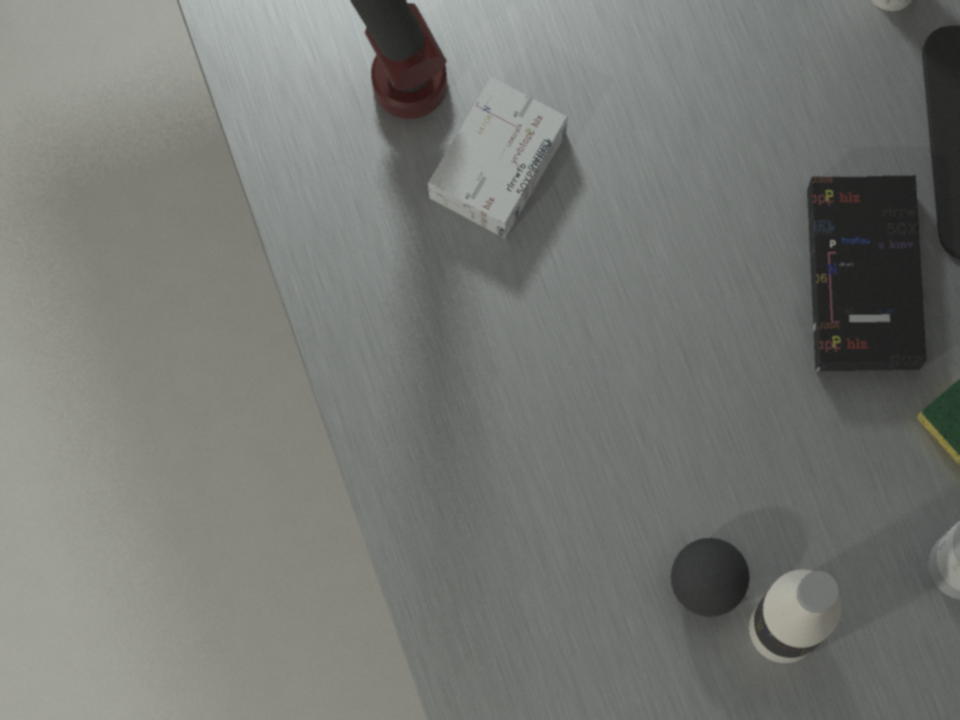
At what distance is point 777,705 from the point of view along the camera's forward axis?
78.73 inches

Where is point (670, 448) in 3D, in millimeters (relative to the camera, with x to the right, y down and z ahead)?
(166, 77, 2053)

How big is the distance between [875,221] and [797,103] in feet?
0.464

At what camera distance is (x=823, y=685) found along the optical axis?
2003 millimetres

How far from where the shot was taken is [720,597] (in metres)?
1.963

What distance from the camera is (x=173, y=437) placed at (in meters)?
2.811

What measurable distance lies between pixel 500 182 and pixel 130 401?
0.899 metres

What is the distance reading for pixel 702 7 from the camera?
2.149 metres

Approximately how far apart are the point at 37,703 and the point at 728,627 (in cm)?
104.0

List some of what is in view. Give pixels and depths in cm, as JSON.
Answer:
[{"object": "bottle", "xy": [795, 615], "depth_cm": 184.2}, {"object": "box", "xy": [866, 273], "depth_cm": 205.0}]

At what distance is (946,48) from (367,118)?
0.527 metres

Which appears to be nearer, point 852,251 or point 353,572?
point 852,251

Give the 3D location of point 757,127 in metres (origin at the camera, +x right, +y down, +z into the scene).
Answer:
(0.250, -0.210, 2.121)

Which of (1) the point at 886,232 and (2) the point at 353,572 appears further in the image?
(2) the point at 353,572

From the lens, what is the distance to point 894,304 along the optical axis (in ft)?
6.703

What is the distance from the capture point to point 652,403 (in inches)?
81.21

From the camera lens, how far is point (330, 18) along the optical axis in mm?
2151
